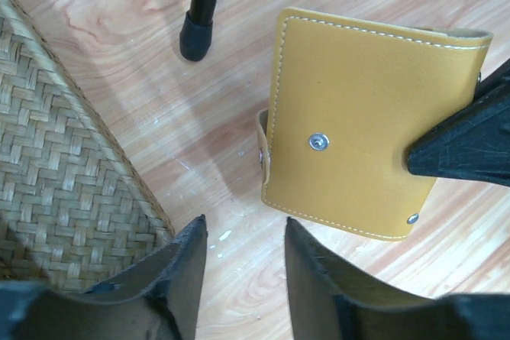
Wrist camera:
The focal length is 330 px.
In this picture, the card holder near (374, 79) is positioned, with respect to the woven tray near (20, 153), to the right.
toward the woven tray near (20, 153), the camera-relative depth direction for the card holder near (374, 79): farther
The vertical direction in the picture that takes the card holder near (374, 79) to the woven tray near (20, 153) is down.
